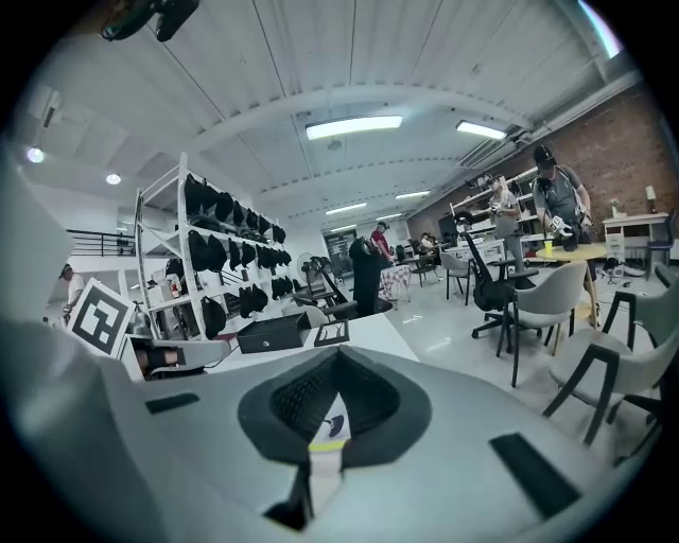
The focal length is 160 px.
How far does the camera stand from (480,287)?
105.1 cm

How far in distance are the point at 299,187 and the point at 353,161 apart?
1.29m

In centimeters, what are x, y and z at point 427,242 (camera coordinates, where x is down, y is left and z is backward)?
(-73.2, -237.3, -396.4)

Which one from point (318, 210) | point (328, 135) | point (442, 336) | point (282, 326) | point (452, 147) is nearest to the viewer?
point (282, 326)

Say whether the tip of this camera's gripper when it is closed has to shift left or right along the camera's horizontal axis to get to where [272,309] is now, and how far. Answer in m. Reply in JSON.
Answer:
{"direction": "left", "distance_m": 0.767}

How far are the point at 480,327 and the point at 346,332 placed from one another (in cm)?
145.7

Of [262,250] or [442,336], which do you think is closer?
[442,336]

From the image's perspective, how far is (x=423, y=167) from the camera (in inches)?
129.24

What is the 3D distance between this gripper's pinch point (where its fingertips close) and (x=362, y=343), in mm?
356

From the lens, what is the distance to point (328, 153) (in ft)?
7.86

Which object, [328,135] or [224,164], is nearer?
[328,135]

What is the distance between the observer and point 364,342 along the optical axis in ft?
1.39

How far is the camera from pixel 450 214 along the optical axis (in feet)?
12.75

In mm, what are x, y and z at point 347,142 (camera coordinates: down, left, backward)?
(-2071, -142, -2213)

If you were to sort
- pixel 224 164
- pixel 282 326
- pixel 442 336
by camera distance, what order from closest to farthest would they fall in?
pixel 282 326 < pixel 442 336 < pixel 224 164

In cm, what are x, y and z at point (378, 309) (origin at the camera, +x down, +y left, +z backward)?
(28.0, -27.8, -109.4)

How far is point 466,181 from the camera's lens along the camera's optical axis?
3.16 meters

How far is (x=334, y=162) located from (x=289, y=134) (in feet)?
3.77

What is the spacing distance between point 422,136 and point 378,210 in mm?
2397

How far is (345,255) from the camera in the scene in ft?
15.65

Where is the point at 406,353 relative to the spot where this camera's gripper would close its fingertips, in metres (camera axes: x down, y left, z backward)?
(0.137, -0.160, -0.214)

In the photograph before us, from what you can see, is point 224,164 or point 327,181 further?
point 327,181

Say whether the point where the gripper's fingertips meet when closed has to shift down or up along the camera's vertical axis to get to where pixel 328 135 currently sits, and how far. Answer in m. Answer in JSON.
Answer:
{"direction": "up", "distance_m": 1.647}

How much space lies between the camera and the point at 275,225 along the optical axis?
222.9 cm

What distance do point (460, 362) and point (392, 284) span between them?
154.8 cm

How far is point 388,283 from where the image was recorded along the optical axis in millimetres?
2429

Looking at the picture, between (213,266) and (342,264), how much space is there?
3970 mm
